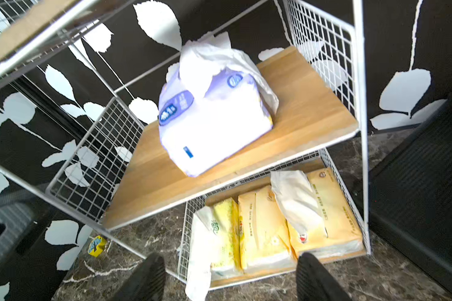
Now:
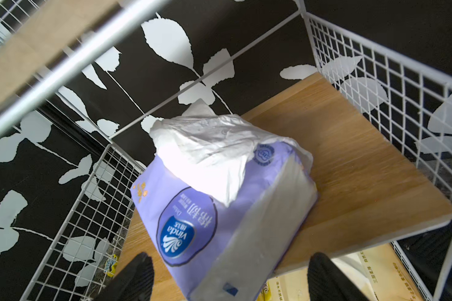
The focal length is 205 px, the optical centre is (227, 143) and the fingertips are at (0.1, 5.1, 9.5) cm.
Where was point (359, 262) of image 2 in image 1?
[315, 206]
